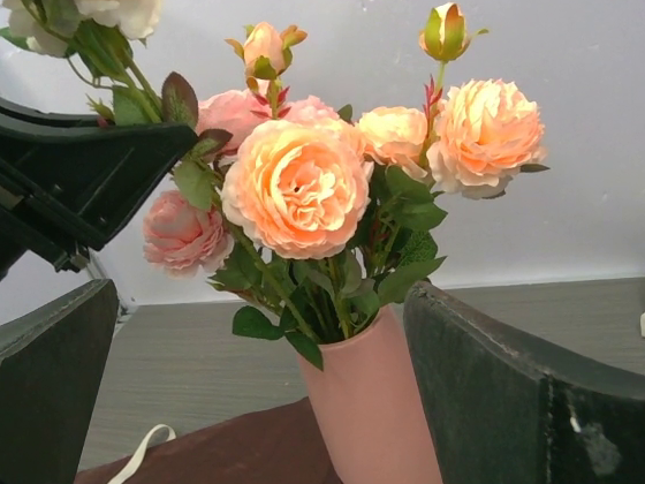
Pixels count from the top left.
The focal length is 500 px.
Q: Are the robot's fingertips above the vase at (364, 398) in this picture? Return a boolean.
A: True.
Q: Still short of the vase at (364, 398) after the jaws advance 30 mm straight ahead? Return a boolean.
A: True
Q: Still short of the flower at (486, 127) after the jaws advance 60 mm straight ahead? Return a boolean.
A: True
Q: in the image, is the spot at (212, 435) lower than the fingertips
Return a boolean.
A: True.
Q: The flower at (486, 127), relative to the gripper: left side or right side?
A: It's right for the flower at (486, 127).
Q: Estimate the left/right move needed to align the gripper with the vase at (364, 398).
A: Something like 8.2 cm to the right.
